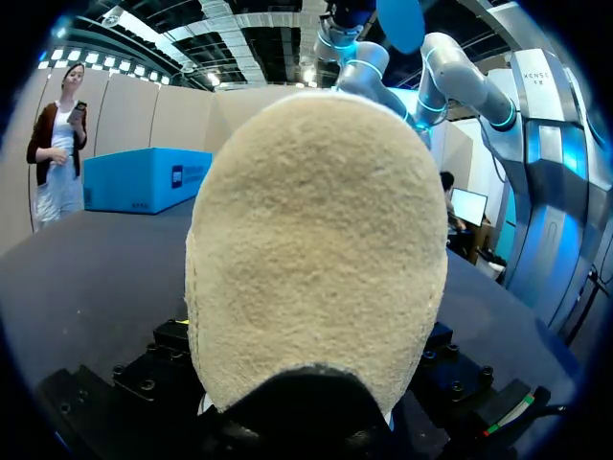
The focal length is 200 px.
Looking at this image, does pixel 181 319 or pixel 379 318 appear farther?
pixel 181 319

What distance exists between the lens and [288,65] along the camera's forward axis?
13.924 ft

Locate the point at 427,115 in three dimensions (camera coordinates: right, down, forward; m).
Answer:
(0.364, -0.353, 0.441)

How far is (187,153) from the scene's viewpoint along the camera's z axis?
1.449 feet

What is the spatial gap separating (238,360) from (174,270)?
179 millimetres

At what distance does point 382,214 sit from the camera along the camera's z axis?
0.05 m

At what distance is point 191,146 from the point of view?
7.127 feet

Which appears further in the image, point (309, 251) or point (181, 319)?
point (181, 319)

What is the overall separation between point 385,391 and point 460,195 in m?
2.78

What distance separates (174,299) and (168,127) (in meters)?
2.63

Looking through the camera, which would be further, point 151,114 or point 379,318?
point 151,114

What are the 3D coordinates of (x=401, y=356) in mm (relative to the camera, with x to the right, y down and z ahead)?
(28, 36, 47)

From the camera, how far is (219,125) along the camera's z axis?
2214 millimetres

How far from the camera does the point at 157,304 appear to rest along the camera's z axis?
0.418ft

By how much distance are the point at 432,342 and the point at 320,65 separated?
6.34m

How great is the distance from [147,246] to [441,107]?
0.72 meters

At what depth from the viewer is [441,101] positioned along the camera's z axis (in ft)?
1.18

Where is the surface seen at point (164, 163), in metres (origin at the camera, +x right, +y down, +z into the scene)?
(-0.303, -0.154, 0.341)

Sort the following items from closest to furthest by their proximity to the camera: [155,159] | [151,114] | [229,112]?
[155,159] → [151,114] → [229,112]

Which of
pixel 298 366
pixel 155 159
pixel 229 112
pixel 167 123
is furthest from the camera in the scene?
pixel 229 112

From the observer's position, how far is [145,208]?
0.33 metres

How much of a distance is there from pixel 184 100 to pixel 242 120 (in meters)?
0.87

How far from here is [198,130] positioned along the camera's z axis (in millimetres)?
2176
